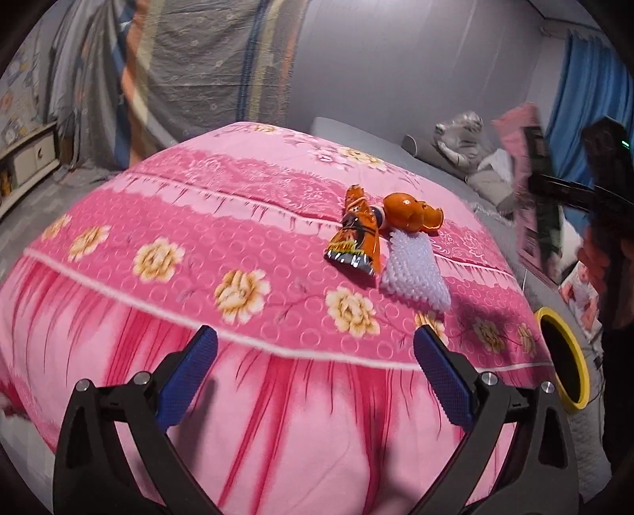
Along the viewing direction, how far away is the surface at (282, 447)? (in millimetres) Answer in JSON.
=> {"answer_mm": 103}
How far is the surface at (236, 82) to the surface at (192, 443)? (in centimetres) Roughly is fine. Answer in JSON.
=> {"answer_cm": 152}
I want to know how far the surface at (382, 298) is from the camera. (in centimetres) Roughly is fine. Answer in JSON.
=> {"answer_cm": 22}
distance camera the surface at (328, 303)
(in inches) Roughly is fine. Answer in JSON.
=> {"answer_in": 8}
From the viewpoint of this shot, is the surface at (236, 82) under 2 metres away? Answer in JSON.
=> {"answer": true}
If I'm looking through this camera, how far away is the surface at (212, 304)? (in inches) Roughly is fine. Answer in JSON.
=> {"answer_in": 6}
